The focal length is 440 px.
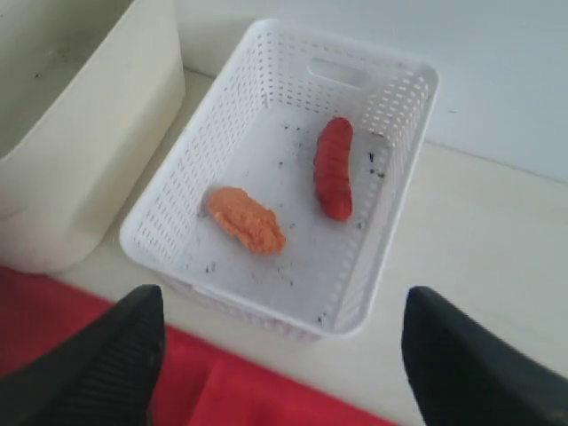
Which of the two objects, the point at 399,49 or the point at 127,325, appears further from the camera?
the point at 399,49

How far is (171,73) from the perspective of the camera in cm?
35.0

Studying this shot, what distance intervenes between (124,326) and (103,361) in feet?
0.034

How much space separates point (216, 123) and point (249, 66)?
61 mm

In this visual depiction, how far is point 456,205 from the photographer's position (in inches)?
14.30

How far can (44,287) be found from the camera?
1.034 feet

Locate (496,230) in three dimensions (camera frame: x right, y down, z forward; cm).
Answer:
(17.2, 2.8, 35.4)

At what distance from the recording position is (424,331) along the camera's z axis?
0.343 feet

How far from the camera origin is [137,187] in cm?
35.8

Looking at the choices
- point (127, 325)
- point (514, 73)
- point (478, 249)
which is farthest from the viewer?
point (478, 249)

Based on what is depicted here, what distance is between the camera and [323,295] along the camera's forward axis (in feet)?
1.049

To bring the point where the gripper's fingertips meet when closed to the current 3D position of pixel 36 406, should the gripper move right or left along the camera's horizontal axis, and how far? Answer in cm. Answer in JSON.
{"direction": "left", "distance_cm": 3.7}

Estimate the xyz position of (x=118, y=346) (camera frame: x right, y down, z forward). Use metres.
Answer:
(-0.033, 0.031, 0.089)

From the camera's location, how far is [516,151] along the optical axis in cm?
36.6

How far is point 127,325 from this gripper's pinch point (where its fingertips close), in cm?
4.4

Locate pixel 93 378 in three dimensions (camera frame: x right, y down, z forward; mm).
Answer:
(-33, 32, 78)

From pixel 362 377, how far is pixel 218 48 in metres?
0.289

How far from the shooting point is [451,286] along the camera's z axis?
0.331 m

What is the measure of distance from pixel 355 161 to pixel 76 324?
0.246 meters

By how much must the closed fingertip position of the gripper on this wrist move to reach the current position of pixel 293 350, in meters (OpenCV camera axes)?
(0.006, 0.074, 0.185)

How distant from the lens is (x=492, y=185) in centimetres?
37.4

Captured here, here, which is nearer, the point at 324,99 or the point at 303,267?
the point at 303,267

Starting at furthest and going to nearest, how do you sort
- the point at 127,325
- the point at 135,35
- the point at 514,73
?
the point at 514,73 → the point at 135,35 → the point at 127,325

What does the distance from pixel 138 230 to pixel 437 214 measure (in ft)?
0.767

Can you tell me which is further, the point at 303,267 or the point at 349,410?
the point at 303,267

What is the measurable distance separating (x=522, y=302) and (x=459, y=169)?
0.116 m

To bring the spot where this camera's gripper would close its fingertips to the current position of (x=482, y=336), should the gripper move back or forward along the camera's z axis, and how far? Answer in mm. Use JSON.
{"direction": "back", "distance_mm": 30}
